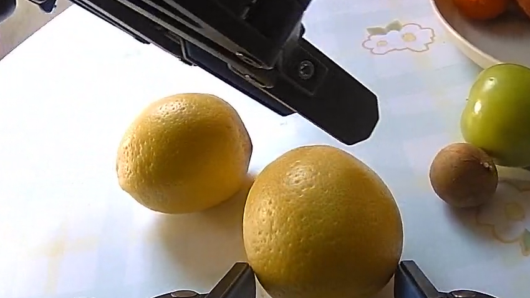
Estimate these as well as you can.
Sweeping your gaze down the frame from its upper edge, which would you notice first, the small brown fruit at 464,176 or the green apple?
the green apple

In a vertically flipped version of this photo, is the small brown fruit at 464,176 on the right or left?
right

